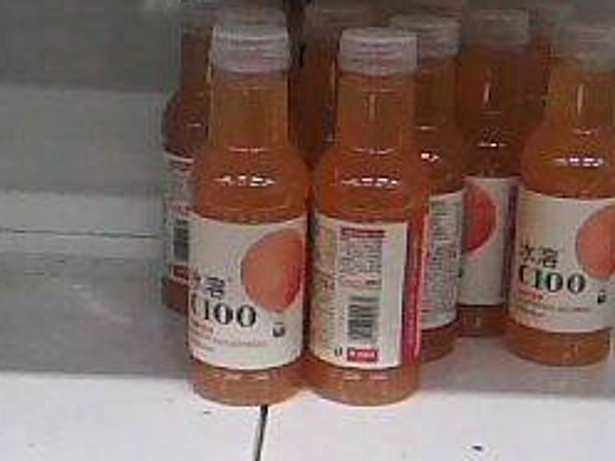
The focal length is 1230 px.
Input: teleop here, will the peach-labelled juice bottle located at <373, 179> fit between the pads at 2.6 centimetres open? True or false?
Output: False
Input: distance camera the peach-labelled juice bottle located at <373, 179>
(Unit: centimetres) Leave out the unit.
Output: 63
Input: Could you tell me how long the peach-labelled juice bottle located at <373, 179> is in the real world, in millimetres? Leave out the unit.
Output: 197
